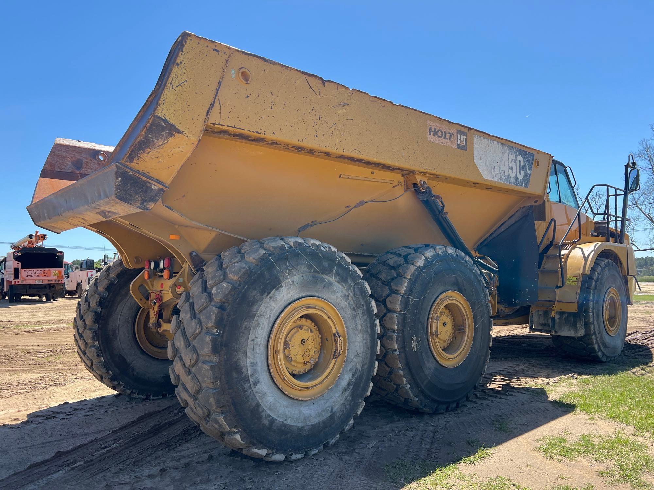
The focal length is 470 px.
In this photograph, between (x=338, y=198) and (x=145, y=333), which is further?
(x=145, y=333)

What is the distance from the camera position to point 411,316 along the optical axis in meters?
3.61

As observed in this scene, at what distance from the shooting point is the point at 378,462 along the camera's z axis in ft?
9.39

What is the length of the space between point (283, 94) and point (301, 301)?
1318mm

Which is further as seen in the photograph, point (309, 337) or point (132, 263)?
point (132, 263)

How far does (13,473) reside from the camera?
2.92 metres

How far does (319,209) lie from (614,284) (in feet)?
15.4

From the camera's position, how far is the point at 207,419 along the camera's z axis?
8.57 feet

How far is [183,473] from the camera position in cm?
275

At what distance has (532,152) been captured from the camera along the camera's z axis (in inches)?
206

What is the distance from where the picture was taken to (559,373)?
5.50 m

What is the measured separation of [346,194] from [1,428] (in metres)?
3.31

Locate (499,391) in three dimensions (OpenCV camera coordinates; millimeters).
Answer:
(1679, 1428, 4590)

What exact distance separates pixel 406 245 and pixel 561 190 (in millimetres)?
3193

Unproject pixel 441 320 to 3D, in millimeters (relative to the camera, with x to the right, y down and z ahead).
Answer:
(986, 652, 4051)

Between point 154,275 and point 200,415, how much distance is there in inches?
76.7

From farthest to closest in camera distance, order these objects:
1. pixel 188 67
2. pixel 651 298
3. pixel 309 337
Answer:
pixel 651 298 > pixel 309 337 > pixel 188 67

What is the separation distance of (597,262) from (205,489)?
5604 mm

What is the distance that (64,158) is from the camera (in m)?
3.76

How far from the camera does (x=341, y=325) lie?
3166mm

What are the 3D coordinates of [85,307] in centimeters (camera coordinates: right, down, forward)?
(-226, 59, 442)

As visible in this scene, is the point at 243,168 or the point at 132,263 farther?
the point at 132,263

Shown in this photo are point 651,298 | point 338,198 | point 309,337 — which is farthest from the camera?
point 651,298
